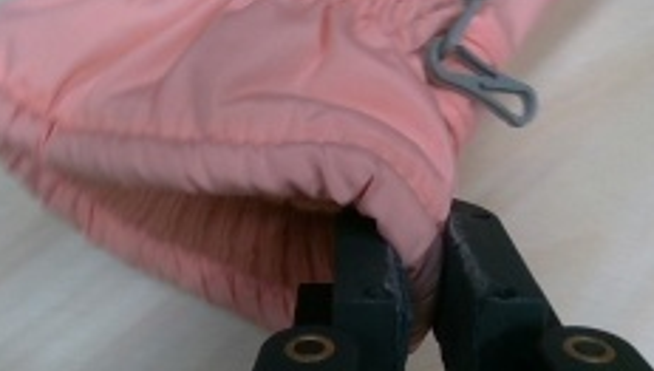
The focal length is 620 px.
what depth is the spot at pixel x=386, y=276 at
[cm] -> 8.4 centimeters.
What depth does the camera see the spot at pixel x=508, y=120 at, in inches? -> 5.6 inches.
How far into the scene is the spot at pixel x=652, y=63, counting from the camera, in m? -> 0.148 meters.
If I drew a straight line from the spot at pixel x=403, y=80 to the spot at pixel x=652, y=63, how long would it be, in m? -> 0.076 meters.
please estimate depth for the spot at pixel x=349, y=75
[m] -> 0.111 meters.
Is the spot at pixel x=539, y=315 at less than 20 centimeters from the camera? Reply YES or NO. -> YES.
